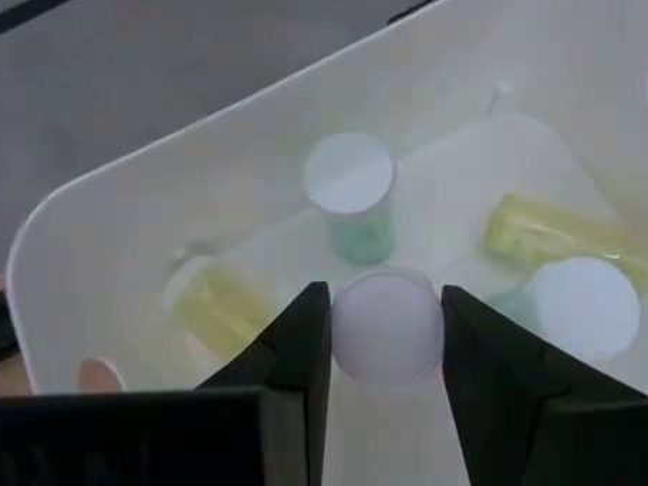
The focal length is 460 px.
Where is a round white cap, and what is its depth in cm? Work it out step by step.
Pixel: (348, 171)
Opposite edges: (303, 173), (394, 173)
Span in pixels = 394 - 303 = 91 px
Real span ≈ 2.6 cm
Depth = focal length * real span / span in pixels = 460 * 2.6 / 91 = 13.1 cm
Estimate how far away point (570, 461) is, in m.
0.054
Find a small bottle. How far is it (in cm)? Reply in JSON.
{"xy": [537, 235], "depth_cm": 18.6}
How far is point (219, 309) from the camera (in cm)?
18.6
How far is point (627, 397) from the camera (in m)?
0.059
